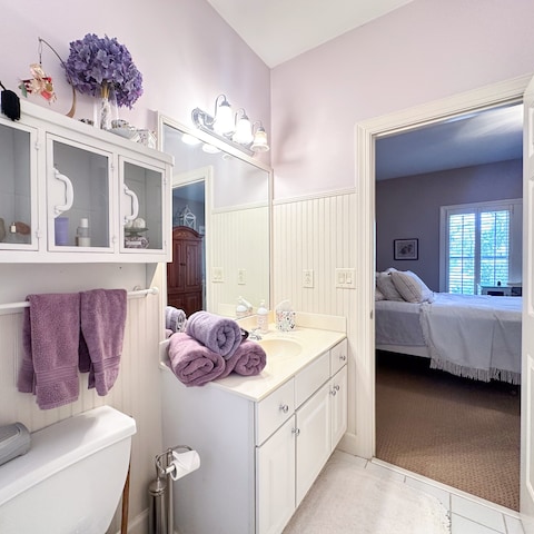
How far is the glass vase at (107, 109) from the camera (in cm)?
104.7
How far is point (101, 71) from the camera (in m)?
1.01
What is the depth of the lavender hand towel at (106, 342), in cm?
100.4
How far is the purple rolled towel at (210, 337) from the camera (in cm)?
120.9
